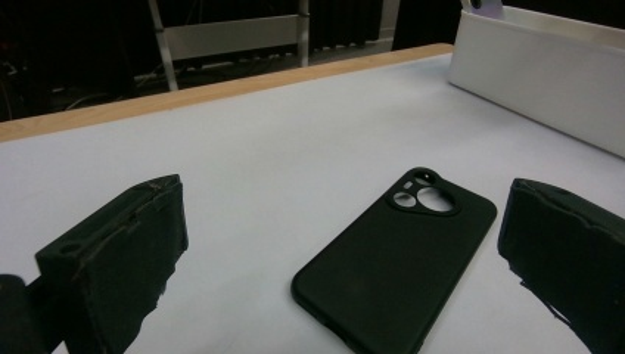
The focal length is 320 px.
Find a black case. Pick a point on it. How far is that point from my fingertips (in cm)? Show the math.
Where the fingertips would meet: pixel (339, 198), depth: about 11.4 cm
Black case: pixel (398, 255), depth: about 20.8 cm
Forward = object depth - fingertip depth = 20.8 - 11.4 = 9.4 cm
Right of the fingertips: about 4.6 cm
Down from the fingertips: about 4.3 cm
Total distance = sqrt(forward^2 + right^2 + down^2) = sqrt(9.4^2 + 4.6^2 + 4.3^2) = 11.3 cm
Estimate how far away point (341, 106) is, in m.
0.39
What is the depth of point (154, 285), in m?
0.07
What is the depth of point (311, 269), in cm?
19.7
